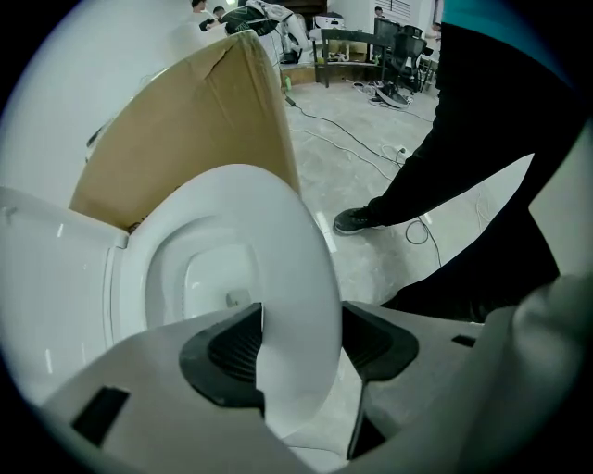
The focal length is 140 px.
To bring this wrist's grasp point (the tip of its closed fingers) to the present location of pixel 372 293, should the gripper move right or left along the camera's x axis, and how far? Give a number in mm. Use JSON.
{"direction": "right", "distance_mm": 299}

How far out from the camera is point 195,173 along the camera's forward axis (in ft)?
0.701

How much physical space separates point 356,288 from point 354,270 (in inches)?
2.92

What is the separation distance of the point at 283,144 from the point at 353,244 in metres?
0.506

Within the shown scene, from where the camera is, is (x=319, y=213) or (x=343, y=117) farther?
(x=343, y=117)

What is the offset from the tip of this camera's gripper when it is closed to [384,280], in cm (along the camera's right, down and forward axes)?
(35.8, 13.2, 42.0)

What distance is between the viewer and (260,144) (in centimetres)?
20.8

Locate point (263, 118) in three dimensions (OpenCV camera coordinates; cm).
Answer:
(-5.2, -17.8, 16.9)

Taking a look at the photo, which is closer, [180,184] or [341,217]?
[180,184]

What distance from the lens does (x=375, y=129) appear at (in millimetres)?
875

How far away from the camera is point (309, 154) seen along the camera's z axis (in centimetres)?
84.0

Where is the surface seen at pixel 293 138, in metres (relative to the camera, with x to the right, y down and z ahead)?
(-0.037, -0.743, 0.928)

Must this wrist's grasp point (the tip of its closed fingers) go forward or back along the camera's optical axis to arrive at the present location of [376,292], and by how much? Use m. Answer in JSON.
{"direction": "forward", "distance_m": 0.409}

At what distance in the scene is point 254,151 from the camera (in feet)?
0.706

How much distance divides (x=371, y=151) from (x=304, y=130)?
0.546 meters

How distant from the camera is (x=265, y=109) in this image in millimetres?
159

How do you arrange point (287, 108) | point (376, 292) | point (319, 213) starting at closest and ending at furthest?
point (376, 292), point (319, 213), point (287, 108)

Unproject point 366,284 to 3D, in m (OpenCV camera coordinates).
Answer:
(0.285, 0.201, 0.536)

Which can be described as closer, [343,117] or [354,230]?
[354,230]

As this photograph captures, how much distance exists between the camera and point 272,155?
0.237m

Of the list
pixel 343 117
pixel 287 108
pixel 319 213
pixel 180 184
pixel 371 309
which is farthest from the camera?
pixel 287 108

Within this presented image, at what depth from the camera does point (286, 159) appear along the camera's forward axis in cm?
26.4

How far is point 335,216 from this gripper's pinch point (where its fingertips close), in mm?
599

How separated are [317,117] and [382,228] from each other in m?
1.133

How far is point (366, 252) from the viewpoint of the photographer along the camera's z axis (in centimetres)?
58.2

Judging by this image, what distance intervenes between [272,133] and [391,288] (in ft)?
2.186

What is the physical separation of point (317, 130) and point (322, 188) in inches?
23.52
